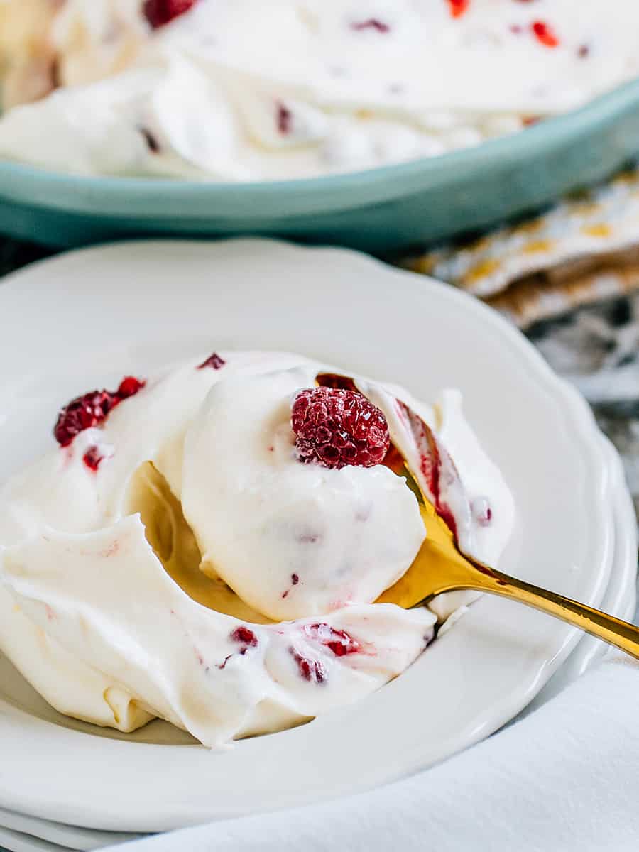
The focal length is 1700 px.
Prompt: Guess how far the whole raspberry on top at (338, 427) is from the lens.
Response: 12.3 inches

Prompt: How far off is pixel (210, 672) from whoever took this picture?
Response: 11.8 inches

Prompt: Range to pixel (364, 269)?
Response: 15.6 inches

